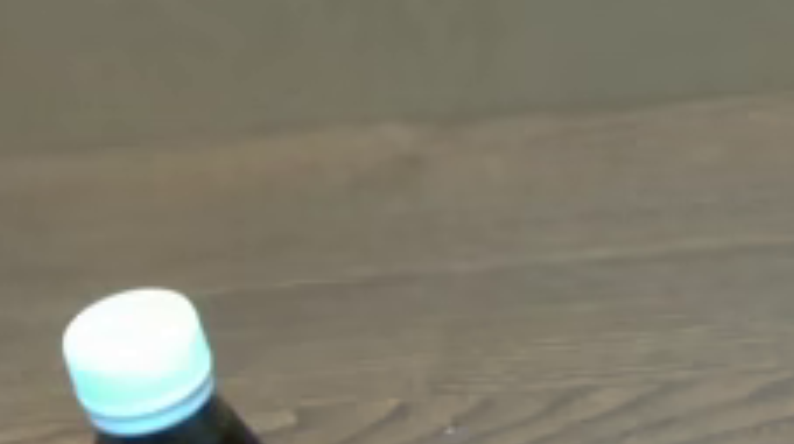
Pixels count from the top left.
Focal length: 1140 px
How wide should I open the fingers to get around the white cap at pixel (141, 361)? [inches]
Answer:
1.2
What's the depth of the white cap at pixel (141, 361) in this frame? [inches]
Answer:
9.9
